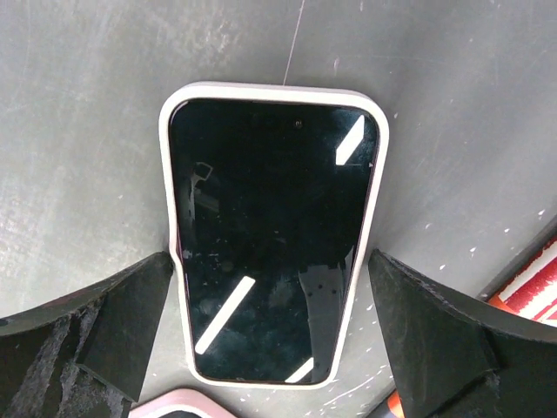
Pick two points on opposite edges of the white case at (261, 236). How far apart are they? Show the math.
Real size ~ 7.6 cm
Edges: (170, 231), (366, 242)
Apparent size = sqrt((366 - 170)**2 + (242 - 231)**2) = 196 px
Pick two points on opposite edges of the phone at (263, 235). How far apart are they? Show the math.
Real size ~ 7.6 cm
Edges: (170, 231), (366, 241)
Apparent size = sqrt((366 - 170)**2 + (241 - 231)**2) = 196 px
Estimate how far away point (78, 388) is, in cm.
7.9
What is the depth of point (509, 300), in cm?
15.1
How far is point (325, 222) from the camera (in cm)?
12.8
